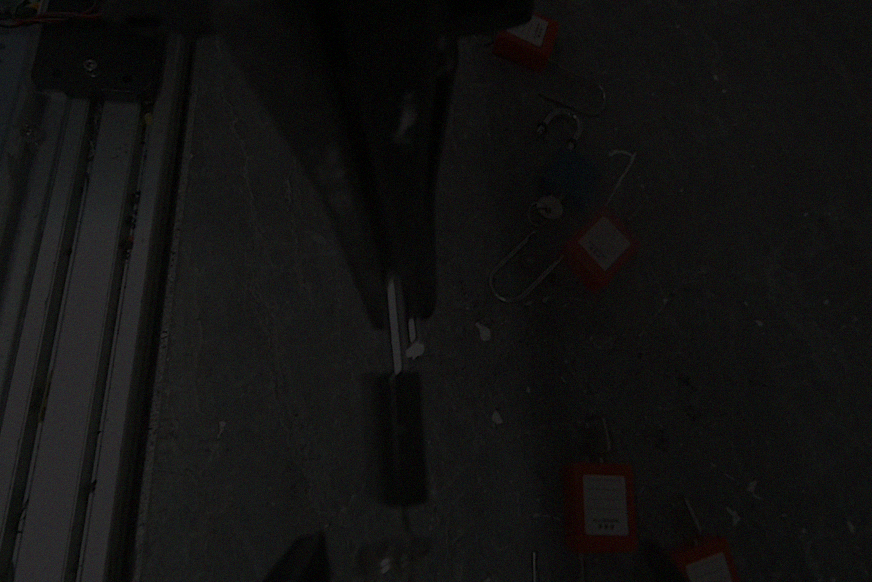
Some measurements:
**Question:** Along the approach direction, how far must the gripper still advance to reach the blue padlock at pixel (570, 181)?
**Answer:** About 32.9 cm

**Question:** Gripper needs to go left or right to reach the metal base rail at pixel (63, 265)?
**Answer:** Left

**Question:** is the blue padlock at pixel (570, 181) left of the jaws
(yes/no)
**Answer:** No

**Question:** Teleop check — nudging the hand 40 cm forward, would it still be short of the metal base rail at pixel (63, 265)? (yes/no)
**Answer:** No

